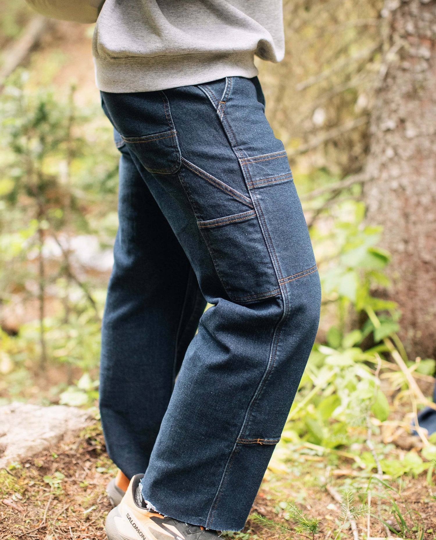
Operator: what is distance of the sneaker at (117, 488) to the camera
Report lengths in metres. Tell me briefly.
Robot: 1.41 m from the camera.
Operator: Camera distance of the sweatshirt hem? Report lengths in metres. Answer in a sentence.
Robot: The sweatshirt hem sits about 1.13 m away.
